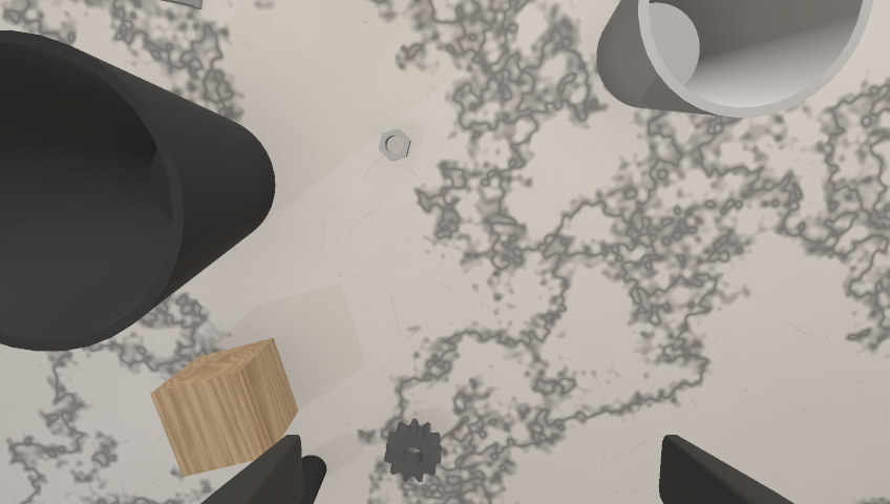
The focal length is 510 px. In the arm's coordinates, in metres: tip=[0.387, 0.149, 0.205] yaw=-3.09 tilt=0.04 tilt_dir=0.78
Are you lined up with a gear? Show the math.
Gear: pixel (408, 458)
Where the gripper would land: (469, 307)
Gap right in the picture ≈ -0.030 m
Gap up in the picture ≈ -0.079 m
Picture right, in the arm's axes = (cos(yaw), sin(yaw)) = (cos(-3.09), sin(-3.09)) = (-0.999, -0.052)
Picture up, in the arm's axes = (-sin(yaw), cos(yaw)) = (0.052, -0.999)
Move = gap right × picture right + gap up × picture up = -0.030 × (-0.999, -0.052) + (-0.079) × (0.052, -0.999) = (0.026, 0.080) m
New position = tip + move = (0.387, 0.149) + (0.026, 0.080) = (0.413, 0.229) m
Length of the move = √(0.026² + 0.080²) = 0.084 m
Lined up (within 0.02 m)? 0.084 ≥ 0.02, so no
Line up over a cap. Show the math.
Cap: pixel (312, 477)
Where the gripper would land: (469, 307)
Gap right in the picture ≈ -0.076 m
Gap up in the picture ≈ -0.082 m
Picture right, in the arm's axes = (cos(yaw), sin(yaw)) = (cos(-3.09), sin(-3.09)) = (-0.999, -0.052)
Picture up, in the arm's axes = (-sin(yaw), cos(yaw)) = (0.052, -0.999)
Move = gap right × picture right + gap up × picture up = -0.076 × (-0.999, -0.052) + (-0.082) × (0.052, -0.999) = (0.072, 0.086) m
New position = tip + move = (0.387, 0.149) + (0.072, 0.086) = (0.459, 0.235) m
Length of the move = √(0.072² + 0.086²) = 0.112 m
Lined up before moving (within 0.02 m)? 0.112 ≥ 0.02, so no
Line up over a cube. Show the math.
Cube: pixel (226, 407)
Where the gripper would land: (469, 307)
Gap right in the picture ≈ -0.104 m
Gap up in the picture ≈ -0.034 m
Picture right, in the arm's axes = (cos(yaw), sin(yaw)) = (cos(-3.09), sin(-3.09)) = (-0.999, -0.052)
Picture up, in the arm's axes = (-sin(yaw), cos(yaw)) = (0.052, -0.999)
Move = gap right × picture right + gap up × picture up = -0.104 × (-0.999, -0.052) + (-0.034) × (0.052, -0.999) = (0.102, 0.039) m
New position = tip + move = (0.387, 0.149) + (0.102, 0.039) = (0.489, 0.188) m
Length of the move = √(0.102² + 0.039²) = 0.109 m
Lined up before moving (within 0.02 m)? 0.109 ≥ 0.02, so no
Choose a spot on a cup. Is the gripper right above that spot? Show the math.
Cup: pixel (726, 53)
Where the gripper would land: (469, 307)
Gap right in the picture ≈ 0.101 m
Gap up in the picture ≈ 0.113 m
Picture right, in the arm's axes = (cos(yaw), sin(yaw)) = (cos(-3.09), sin(-3.09)) = (-0.999, -0.052)
Picture up, in the arm's axes = (-sin(yaw), cos(yaw)) = (0.052, -0.999)
Move = gap right × picture right + gap up × picture up = 0.101 × (-0.999, -0.052) + 0.113 × (0.052, -0.999) = (-0.095, -0.118) m
New position = tip + move = (0.387, 0.149) + (-0.095, -0.118) = (0.292, 0.031) m
Length of the move = √((-0.095)² + (-0.118)²) = 0.151 m
Lined up (within 0.02 m)? 0.151 ≥ 0.02, so no
